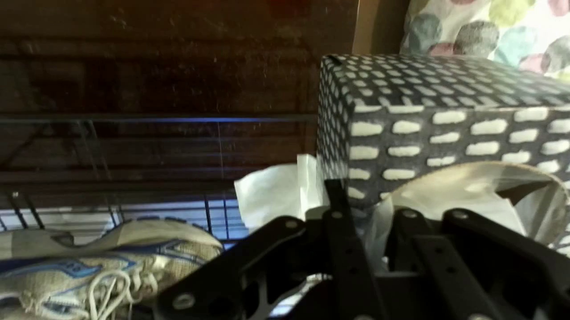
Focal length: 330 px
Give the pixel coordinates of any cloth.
(271, 190)
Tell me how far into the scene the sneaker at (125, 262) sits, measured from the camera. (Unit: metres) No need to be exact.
About 0.33 metres.
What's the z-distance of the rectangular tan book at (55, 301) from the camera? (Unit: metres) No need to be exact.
There isn't a rectangular tan book in this view.
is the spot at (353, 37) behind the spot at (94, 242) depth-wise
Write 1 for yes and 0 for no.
1
